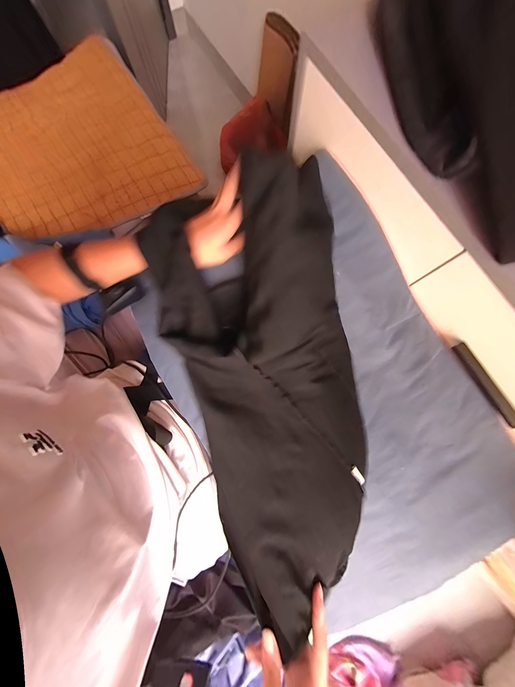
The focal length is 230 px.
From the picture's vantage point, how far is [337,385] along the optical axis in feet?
0.983

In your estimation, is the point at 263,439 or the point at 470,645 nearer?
the point at 263,439

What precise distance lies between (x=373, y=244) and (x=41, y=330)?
0.484 metres

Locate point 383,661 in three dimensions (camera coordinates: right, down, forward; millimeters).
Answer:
(224, 564, 401)

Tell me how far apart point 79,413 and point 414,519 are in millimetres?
508

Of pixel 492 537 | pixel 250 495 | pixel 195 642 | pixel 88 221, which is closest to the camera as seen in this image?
pixel 250 495

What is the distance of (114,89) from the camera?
636mm

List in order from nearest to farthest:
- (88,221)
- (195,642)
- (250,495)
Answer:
(250,495), (195,642), (88,221)

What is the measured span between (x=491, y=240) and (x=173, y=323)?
406 mm

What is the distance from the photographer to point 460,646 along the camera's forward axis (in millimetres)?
410

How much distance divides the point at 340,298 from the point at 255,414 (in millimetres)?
220

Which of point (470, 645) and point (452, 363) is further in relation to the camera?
point (470, 645)

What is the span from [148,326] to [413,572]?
539 millimetres

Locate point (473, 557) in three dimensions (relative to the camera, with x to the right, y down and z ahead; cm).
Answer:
(32.2, 31.7, 33.6)

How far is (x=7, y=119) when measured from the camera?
620mm

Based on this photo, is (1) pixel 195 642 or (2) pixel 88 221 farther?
(2) pixel 88 221

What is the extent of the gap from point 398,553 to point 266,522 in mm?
218

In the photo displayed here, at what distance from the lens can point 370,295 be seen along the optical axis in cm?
36.7

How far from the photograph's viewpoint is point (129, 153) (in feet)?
1.973

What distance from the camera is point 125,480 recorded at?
29.8 cm

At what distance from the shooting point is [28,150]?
593mm

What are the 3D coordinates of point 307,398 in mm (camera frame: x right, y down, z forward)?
(64, 70, 289)

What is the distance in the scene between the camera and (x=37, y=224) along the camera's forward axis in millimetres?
560
